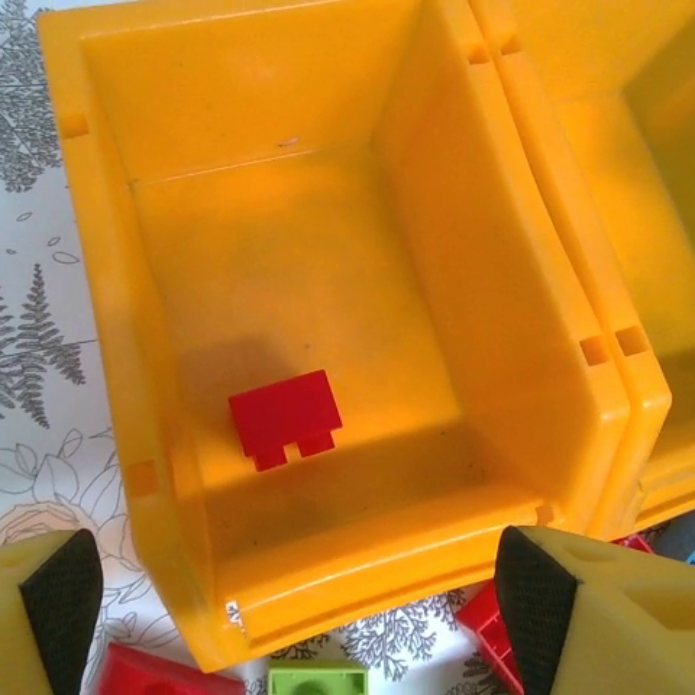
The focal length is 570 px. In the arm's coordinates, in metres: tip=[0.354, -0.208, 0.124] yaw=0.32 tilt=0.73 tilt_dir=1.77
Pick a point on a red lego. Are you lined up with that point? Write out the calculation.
Red lego: pixel (293, 411)
Spot straight below the gripper: (264, 529)
Gap right in the image: about 0.008 m
Gap up in the image: about 0.037 m
Image right, in the arm's axes = (cos(yaw), sin(yaw)) = (cos(0.32), sin(0.32)) = (0.949, 0.315)
Image up, in the arm's axes = (-sin(yaw), cos(yaw)) = (-0.315, 0.949)
Move = gap right * image right + gap up * image up = 0.008 * (0.949, 0.315) + 0.037 * (-0.315, 0.949) = (-0.004, 0.038) m
Target = tip + move = (0.354, -0.208) + (-0.004, 0.038) = (0.350, -0.170) m
Distance to move = sqrt((-0.004)^2 + 0.038^2) = 0.038 m
Lined up (within 0.02 m)? 0.038 >= 0.02, so no
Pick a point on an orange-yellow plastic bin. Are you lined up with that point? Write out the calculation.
Orange-yellow plastic bin: pixel (306, 194)
Spot straight below the gripper: (264, 529)
Gap right in the image: about 0.016 m
Gap up in the image: about 0.127 m
Image right, in the arm's axes = (cos(yaw), sin(yaw)) = (cos(0.32), sin(0.32)) = (0.949, 0.315)
Image up, in the arm's axes = (-sin(yaw), cos(yaw)) = (-0.315, 0.949)
Move = gap right * image right + gap up * image up = 0.016 * (0.949, 0.315) + 0.127 * (-0.315, 0.949) = (-0.025, 0.126) m
Target = tip + move = (0.354, -0.208) + (-0.025, 0.126) = (0.329, -0.082) m
Distance to move = sqrt((-0.025)^2 + 0.126^2) = 0.128 m
Lined up (within 0.02 m)? 0.128 >= 0.02, so no
